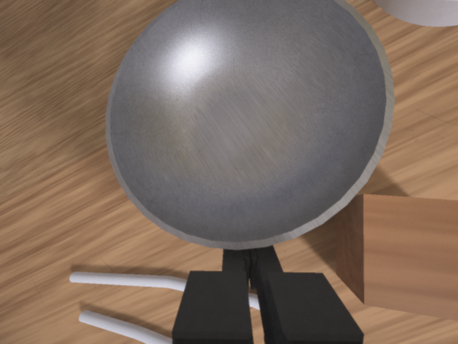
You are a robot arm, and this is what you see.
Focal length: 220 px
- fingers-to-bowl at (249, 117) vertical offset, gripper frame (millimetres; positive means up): 73
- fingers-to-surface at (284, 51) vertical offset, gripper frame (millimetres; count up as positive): 113
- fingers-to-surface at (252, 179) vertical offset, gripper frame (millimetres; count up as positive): 35
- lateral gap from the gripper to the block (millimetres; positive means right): 55
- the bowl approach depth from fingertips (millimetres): 27
